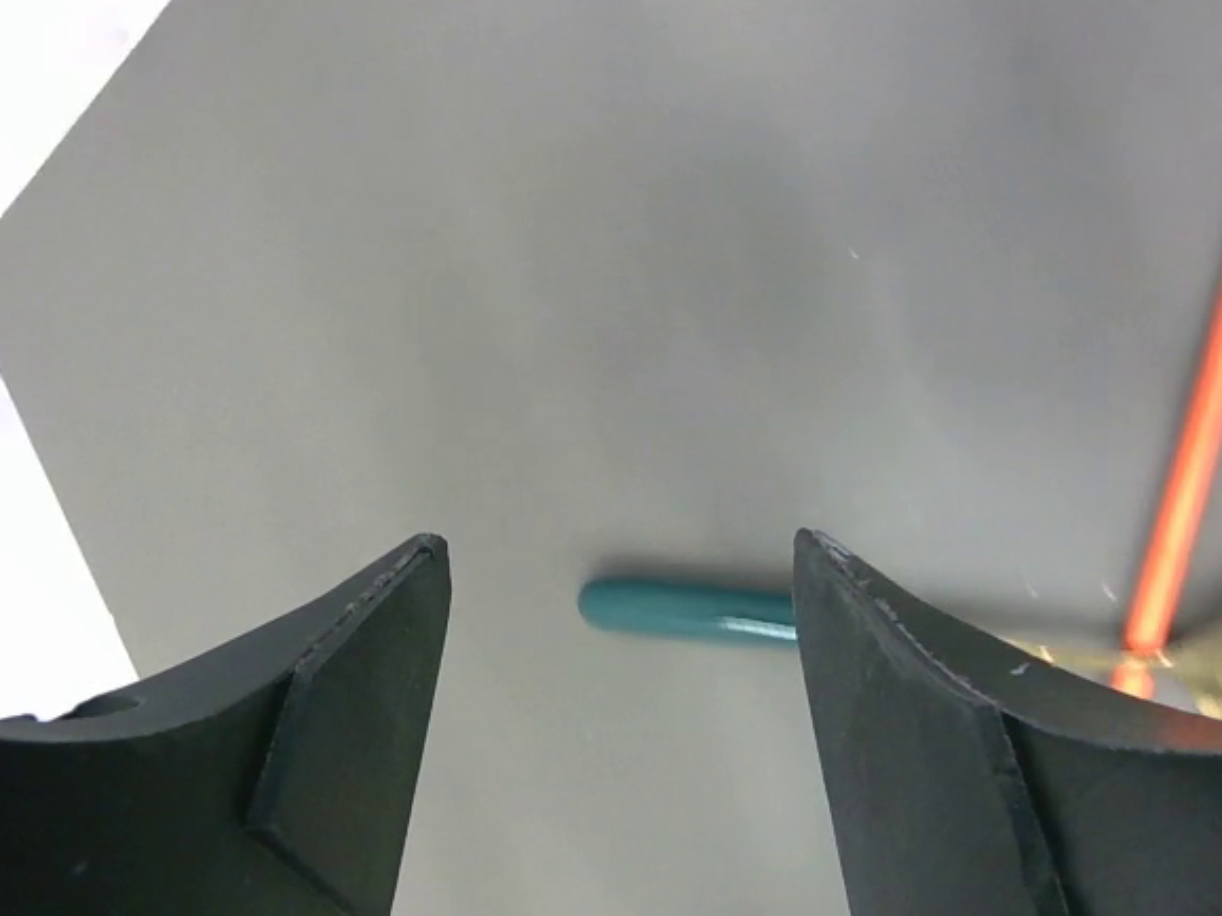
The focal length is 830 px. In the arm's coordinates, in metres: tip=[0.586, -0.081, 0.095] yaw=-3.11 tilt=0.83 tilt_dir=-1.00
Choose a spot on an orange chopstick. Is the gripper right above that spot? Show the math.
Orange chopstick: pixel (1218, 380)
Where the gripper would land: (749, 480)
Gap right in the image ≈ 0.093 m
Gap up in the image ≈ 0.028 m
Image right, in the arm's axes = (cos(yaw), sin(yaw)) = (cos(-3.11), sin(-3.11)) = (-1.000, -0.032)
Image up, in the arm's axes = (-sin(yaw), cos(yaw)) = (0.032, -1.000)
Move = gap right × image right + gap up × image up = 0.093 × (-1.000, -0.032) + 0.028 × (0.032, -1.000) = (-0.092, -0.031) m
Target = tip + move = (0.586, -0.081) + (-0.092, -0.031) = (0.494, -0.112) m
Distance to move = √((-0.092)² + (-0.031)²) = 0.097 m
Lined up (within 0.02 m)? 0.097 ≥ 0.02, so no
